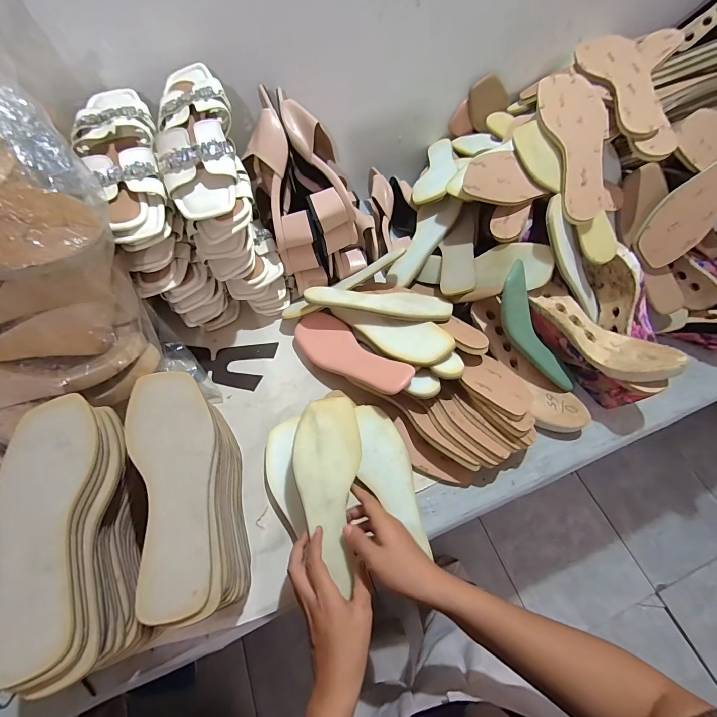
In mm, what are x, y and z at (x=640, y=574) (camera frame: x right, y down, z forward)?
(856, 656, 1078)

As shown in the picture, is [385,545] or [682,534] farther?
[682,534]

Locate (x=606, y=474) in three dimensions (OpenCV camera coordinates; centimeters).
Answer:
(85.3, 39.8, 122.0)

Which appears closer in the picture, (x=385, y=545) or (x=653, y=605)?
(x=385, y=545)

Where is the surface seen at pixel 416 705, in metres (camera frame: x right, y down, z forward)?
(0.064, 0.382, 0.391)

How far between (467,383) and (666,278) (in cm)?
40.4

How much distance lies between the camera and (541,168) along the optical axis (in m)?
0.55

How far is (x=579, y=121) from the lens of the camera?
528mm

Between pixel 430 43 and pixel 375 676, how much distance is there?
1.20m

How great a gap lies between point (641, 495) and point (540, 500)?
0.34 metres

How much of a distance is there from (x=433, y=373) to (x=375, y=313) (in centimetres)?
13.0

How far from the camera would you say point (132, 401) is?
389 mm

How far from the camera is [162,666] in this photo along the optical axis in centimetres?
41.9

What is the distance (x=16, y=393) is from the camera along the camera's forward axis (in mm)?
417

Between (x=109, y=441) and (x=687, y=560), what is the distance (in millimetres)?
1581

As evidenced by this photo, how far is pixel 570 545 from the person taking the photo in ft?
3.67

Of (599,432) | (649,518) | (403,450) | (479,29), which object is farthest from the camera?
(649,518)

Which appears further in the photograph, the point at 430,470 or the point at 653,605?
the point at 653,605

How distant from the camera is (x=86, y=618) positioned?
306 millimetres

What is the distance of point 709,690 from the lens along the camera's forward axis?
0.94 meters

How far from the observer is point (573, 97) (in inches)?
21.05

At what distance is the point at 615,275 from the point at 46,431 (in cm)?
79.3

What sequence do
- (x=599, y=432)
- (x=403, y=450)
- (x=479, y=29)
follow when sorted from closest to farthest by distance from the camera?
(x=403, y=450) → (x=599, y=432) → (x=479, y=29)
